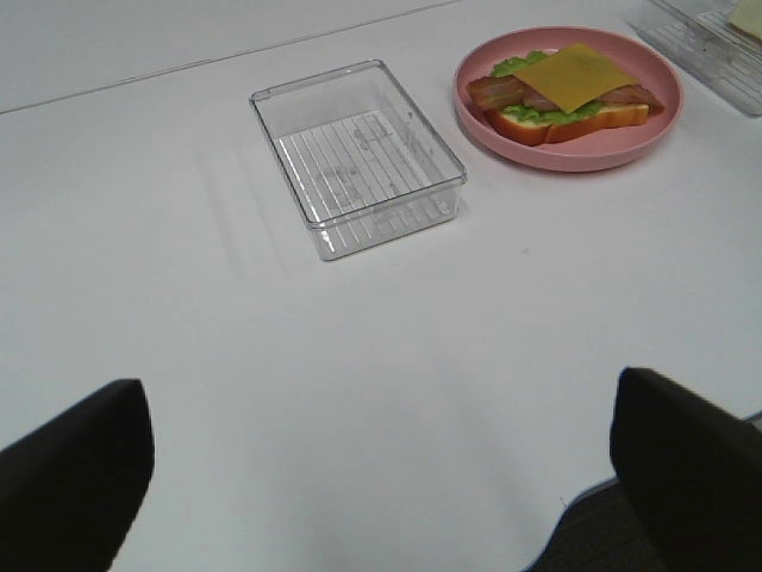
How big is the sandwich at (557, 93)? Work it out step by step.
Actual size: about 14.5 cm
Opposite edges: (480, 111), (632, 77)
Size in pixels = sqrt((632 - 480)^2 + (111 - 77)^2) = 156 px
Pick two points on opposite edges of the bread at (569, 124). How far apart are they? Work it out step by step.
Actual size: about 14.1 cm
Opposite edges: (494, 128), (646, 121)
Size in pixels = sqrt((646 - 494)^2 + (128 - 121)^2) = 152 px
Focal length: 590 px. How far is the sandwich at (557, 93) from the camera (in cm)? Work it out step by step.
Distance from the camera = focal length * actual size / size in pixels = 590 * 14.5 / 156 = 54.8 cm
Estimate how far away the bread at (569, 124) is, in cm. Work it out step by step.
Distance from the camera = focal length * actual size / size in pixels = 590 * 14.1 / 152 = 54.7 cm
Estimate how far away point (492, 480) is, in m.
0.35
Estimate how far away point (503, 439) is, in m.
0.37
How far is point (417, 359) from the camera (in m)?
0.41
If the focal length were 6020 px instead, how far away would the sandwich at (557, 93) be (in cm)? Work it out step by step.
Distance from the camera = focal length * actual size / size in pixels = 6020 * 14.5 / 156 = 559.6 cm
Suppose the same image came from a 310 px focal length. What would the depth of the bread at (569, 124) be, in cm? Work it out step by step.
Distance from the camera = focal length * actual size / size in pixels = 310 * 14.1 / 152 = 28.8 cm
